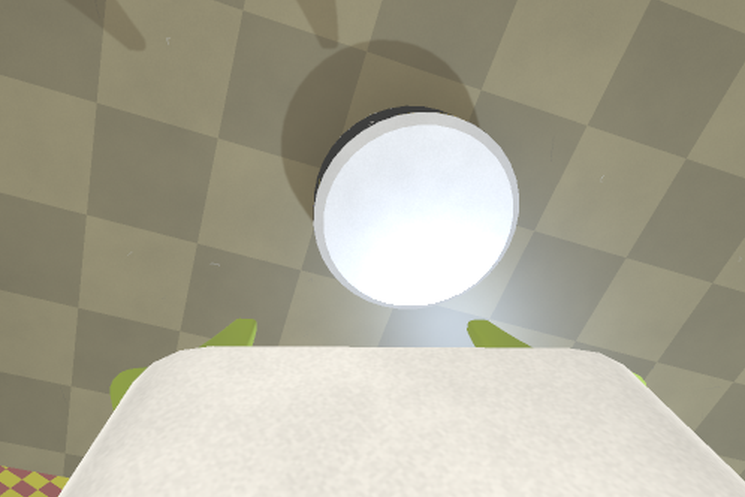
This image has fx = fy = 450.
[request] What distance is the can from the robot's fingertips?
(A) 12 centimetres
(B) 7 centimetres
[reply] (B)
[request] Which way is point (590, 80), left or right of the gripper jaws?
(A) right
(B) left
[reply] (A)
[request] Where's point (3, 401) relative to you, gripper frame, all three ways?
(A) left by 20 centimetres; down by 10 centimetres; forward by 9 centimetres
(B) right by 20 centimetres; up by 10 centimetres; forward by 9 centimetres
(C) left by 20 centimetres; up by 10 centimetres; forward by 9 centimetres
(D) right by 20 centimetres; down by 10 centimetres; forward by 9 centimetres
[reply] (A)
